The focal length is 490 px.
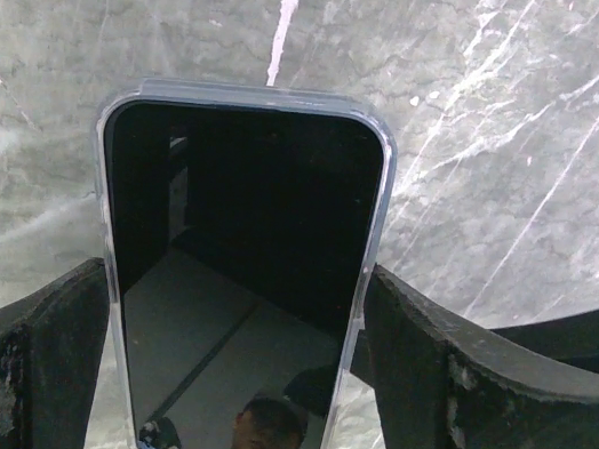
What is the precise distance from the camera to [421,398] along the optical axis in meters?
0.097

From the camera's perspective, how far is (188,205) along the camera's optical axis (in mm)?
130

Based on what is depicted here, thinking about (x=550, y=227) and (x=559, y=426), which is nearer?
(x=559, y=426)

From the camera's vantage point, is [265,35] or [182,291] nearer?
[182,291]

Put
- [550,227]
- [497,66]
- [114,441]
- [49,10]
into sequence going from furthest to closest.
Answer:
[550,227] → [497,66] → [114,441] → [49,10]

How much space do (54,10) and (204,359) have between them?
112 mm

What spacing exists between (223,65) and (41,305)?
0.319 feet

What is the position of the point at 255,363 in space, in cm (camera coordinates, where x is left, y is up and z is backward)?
(1.4, -4.5, -15.8)

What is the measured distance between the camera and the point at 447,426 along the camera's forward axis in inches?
3.31

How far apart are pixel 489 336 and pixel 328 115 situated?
0.060 metres

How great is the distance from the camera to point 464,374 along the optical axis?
0.077 m

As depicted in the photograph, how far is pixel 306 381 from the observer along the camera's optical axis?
16.4cm

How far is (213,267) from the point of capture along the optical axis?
5.56 inches

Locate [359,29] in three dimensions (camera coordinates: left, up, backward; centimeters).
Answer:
(-2.2, 7.2, -18.3)

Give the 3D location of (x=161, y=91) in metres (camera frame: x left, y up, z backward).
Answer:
(0.035, 0.034, -0.122)

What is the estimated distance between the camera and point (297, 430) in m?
0.176

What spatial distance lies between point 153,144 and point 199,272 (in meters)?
0.040

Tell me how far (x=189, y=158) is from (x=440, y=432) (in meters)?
0.082

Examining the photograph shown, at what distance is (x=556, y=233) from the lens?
0.309 meters

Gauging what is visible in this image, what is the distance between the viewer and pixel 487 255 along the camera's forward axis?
0.281 meters

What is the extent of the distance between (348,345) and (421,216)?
102 millimetres

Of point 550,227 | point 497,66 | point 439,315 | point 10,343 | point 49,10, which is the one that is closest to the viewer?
point 10,343

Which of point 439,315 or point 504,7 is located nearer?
point 439,315
